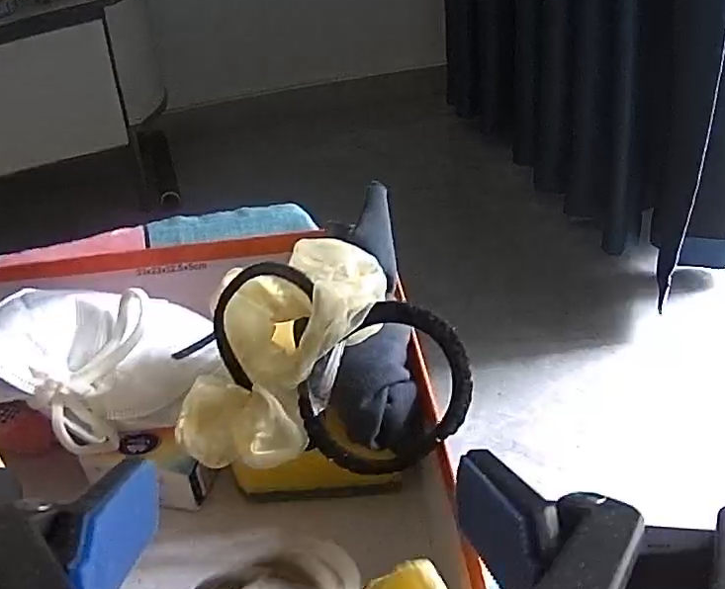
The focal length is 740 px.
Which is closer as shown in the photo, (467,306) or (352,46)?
(467,306)

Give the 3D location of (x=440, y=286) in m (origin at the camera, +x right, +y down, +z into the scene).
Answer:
(0.118, -0.013, 1.114)

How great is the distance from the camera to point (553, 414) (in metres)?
0.88

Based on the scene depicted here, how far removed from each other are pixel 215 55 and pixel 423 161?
1.801ft

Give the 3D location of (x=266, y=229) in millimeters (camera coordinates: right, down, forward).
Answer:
(-65, -44, 495)

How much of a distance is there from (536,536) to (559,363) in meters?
0.89

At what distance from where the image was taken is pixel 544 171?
1259 mm

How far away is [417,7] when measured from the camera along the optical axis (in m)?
1.64

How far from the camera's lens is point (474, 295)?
1087 mm

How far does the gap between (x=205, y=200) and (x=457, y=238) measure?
508 mm

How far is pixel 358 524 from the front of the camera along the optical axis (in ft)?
0.90

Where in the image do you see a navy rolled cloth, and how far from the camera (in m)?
[379, 389], 0.267 m

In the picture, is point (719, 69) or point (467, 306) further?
point (467, 306)

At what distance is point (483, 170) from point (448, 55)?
355mm

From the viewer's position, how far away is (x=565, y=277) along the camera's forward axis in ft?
3.62

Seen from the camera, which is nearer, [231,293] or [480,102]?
[231,293]

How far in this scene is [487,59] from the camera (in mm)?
1428

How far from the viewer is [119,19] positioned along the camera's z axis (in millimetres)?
1189
